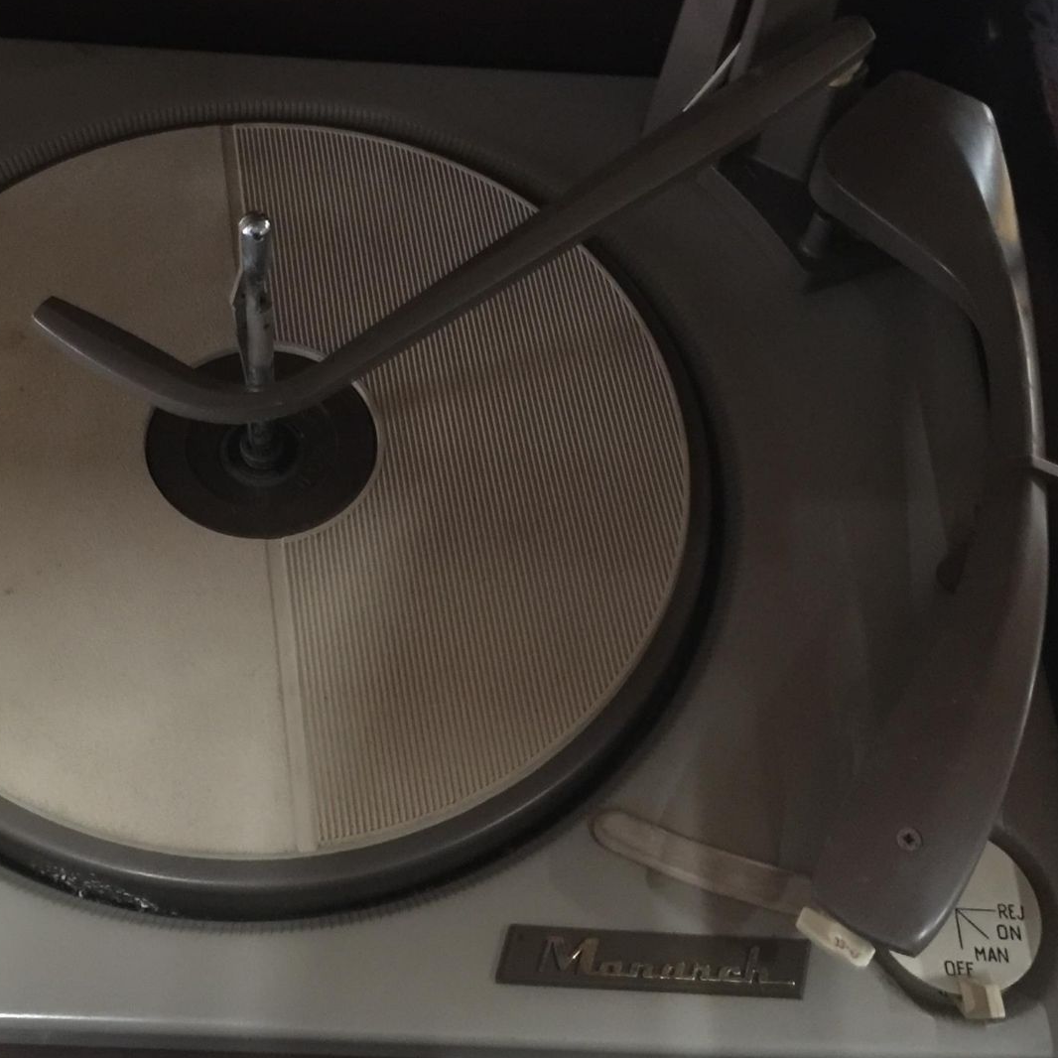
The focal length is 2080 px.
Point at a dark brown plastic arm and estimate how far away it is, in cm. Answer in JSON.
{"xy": [994, 599], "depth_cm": 44.6}
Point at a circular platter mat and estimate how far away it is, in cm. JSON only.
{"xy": [204, 628], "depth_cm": 48.2}
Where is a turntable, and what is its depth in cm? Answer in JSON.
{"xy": [352, 571], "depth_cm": 49.2}
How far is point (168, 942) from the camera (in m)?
0.456
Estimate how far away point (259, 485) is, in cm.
50.4
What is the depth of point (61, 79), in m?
0.577
